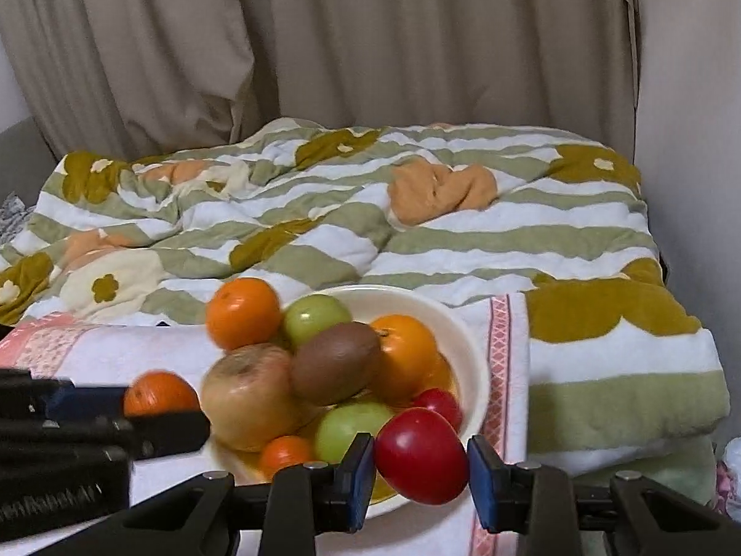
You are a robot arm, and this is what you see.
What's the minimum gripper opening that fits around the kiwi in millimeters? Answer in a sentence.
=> It's about 42 mm across.
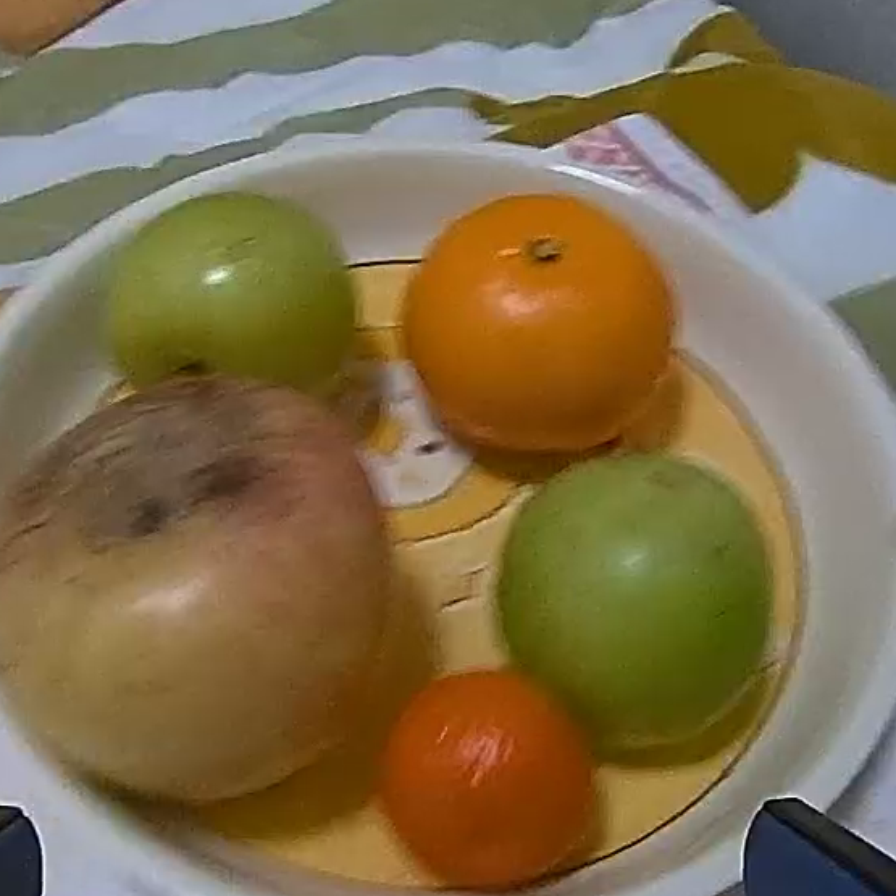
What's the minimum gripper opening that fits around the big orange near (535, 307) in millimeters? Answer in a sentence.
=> It's about 56 mm across.
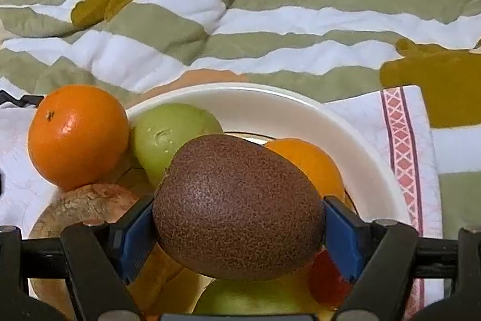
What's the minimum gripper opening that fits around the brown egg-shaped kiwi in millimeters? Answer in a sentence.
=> It's about 54 mm across.
